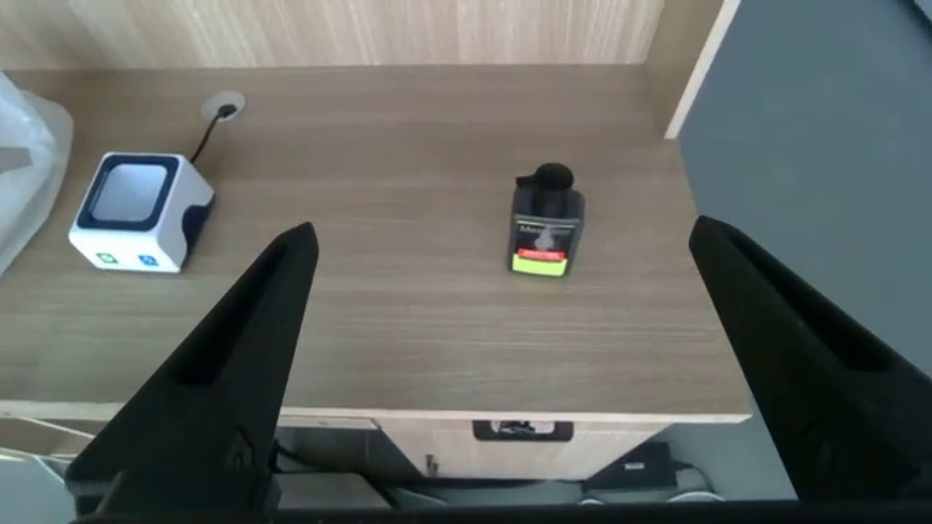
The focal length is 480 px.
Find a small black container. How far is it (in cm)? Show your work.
Pixel: (546, 224)
Endpoints: (512, 216), (583, 222)
Apparent size = √((583 - 512)² + (222 - 216)²) = 71 px
Real size ≈ 5.9 cm
Depth = focal length · real size / apparent size = 480 · 5.9 / 71 = 39.9 cm
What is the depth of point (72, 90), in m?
0.66
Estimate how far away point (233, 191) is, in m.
0.56
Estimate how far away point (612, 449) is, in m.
0.64
